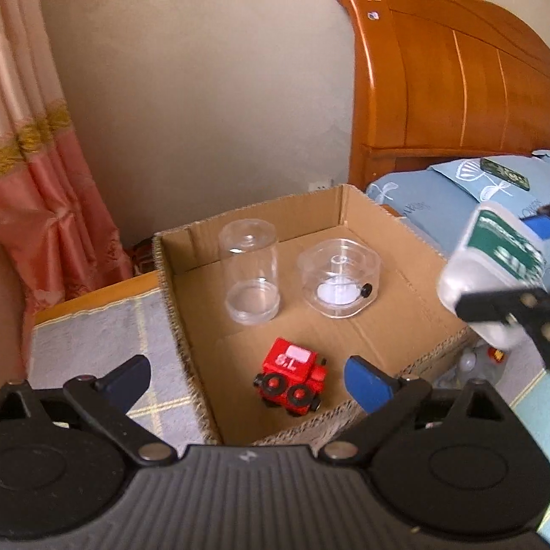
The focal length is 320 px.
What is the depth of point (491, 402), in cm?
6.8
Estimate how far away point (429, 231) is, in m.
0.581
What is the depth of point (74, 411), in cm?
7.5
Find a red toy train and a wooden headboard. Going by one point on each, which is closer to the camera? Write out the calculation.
Red toy train: at (290, 383), depth ≈ 22.9 cm
Wooden headboard: at (454, 79), depth ≈ 61.9 cm
Comparison: 22.9 < 61.9
Closer to the camera: red toy train
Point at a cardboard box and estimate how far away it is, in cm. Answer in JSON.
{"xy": [405, 331], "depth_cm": 27.9}
